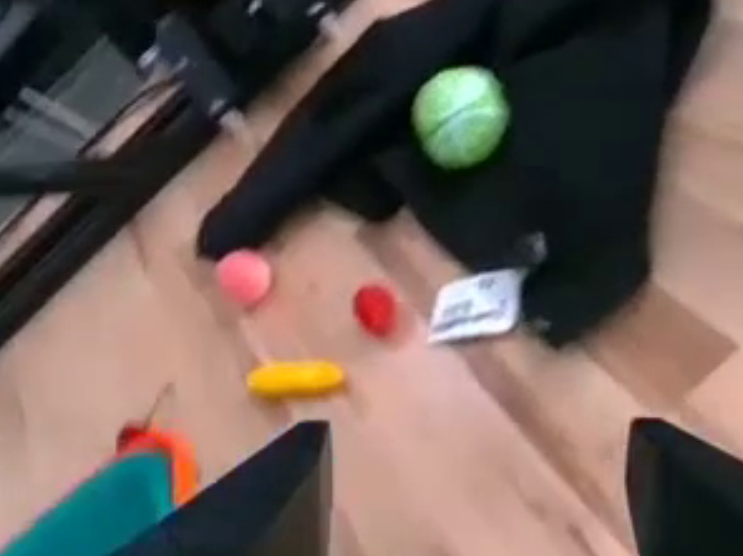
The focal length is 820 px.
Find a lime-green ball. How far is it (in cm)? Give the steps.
Location: (462, 119)
Endpoints: (460, 66), (460, 169)
Apparent span = 169 - 66 = 103 px
Physical span ≈ 5.6 cm
Depth = focal length * physical span / apparent span = 820 * 5.6 / 103 = 44.6 cm
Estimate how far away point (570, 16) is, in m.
0.462
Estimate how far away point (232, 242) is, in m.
0.533
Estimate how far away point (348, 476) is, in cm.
39.9
